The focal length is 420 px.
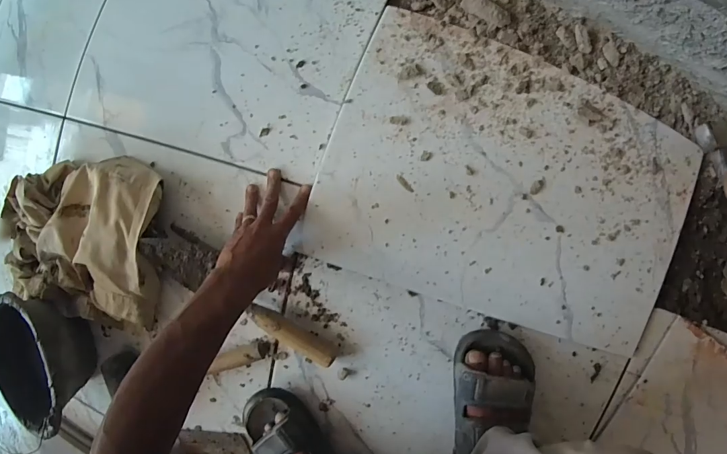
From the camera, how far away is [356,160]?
51.1cm

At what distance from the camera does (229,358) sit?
0.542 meters

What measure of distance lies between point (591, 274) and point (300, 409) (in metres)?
0.459

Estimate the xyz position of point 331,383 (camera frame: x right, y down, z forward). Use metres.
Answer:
(-0.052, 0.218, 0.561)

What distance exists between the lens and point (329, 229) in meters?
0.522

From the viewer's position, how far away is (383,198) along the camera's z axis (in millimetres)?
510

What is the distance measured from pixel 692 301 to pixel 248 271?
0.630 m

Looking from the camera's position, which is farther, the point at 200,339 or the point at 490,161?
the point at 490,161

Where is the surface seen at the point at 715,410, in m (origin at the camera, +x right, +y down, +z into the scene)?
(0.602, 0.318, 0.473)

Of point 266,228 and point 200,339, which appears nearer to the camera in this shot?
point 200,339

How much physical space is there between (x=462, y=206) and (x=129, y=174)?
463mm

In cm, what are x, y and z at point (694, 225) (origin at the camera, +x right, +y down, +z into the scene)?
(48.9, -1.6, 47.6)

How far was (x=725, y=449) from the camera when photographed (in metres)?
0.463

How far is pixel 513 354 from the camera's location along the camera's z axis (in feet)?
1.608

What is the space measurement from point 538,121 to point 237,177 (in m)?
0.400

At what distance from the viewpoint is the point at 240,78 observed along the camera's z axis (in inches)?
20.94

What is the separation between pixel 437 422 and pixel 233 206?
1.376 feet

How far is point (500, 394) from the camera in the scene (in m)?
0.468

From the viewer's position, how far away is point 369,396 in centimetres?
55.2

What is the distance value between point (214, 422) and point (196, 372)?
31.5 centimetres
